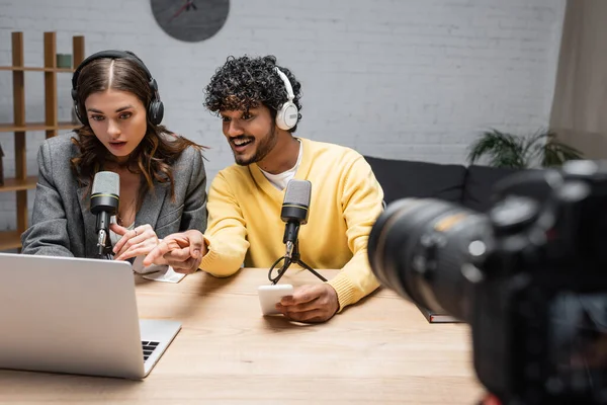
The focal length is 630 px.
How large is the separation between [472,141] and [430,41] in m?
0.72

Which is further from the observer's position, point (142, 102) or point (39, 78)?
point (39, 78)

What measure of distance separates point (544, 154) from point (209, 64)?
2.21m

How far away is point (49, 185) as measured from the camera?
5.71 feet

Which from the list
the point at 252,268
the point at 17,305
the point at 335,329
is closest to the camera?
the point at 17,305

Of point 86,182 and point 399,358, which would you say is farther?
point 86,182

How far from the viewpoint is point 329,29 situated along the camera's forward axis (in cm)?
391

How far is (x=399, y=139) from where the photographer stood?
412 cm

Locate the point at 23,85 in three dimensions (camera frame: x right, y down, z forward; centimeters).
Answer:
(-147, -62, 332)

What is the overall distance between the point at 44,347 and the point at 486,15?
12.1 feet

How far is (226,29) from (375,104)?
105 cm

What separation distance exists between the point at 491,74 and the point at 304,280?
3.01 metres

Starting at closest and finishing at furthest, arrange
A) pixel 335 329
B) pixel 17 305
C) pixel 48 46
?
pixel 17 305, pixel 335 329, pixel 48 46

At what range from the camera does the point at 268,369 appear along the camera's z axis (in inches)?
44.0

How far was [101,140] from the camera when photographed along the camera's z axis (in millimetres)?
1696

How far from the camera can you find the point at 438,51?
13.2 ft

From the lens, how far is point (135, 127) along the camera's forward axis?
1702 millimetres

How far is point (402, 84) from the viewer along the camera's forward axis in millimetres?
4055

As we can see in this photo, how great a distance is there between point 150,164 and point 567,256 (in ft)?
4.78

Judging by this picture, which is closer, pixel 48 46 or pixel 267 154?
pixel 267 154

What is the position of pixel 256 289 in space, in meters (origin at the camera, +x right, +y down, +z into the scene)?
(-0.11, 0.21, 1.52)

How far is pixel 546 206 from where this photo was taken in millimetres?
502

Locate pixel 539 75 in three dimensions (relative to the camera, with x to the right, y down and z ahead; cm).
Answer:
(157, -84, 418)
